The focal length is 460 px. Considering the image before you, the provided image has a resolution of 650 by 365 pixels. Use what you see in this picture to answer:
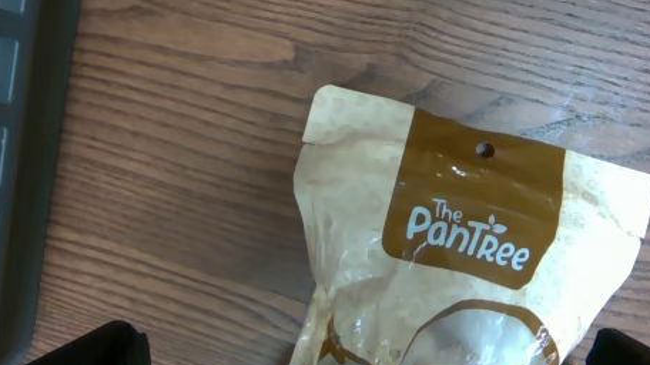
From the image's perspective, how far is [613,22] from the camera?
7.37 inches

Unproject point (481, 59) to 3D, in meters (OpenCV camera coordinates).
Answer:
(0.069, -0.055, 0.201)

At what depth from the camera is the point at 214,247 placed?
9.47 inches

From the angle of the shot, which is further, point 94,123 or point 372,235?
point 94,123

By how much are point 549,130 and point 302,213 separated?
0.114m

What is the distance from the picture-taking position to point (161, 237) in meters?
0.246

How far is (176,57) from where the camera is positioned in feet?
0.763

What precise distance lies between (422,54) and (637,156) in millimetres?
104

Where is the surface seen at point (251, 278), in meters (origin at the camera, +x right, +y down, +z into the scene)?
(-0.037, 0.049, 0.238)

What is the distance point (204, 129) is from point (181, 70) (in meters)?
0.030

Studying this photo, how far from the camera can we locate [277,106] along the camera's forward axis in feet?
0.734

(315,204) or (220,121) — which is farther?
(220,121)

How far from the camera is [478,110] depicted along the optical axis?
20.3cm

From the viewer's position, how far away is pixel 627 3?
185 millimetres

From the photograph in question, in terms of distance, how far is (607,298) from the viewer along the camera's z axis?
19.7 cm

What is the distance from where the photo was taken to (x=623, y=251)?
0.619 feet

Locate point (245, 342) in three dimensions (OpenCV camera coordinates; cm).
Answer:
(-4.0, 8.3, 24.3)

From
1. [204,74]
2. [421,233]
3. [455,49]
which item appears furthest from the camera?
[204,74]

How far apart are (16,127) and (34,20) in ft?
0.151

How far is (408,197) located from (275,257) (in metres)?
0.084

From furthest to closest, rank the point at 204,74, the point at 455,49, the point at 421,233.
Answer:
the point at 204,74
the point at 455,49
the point at 421,233

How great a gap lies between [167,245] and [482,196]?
0.161 meters
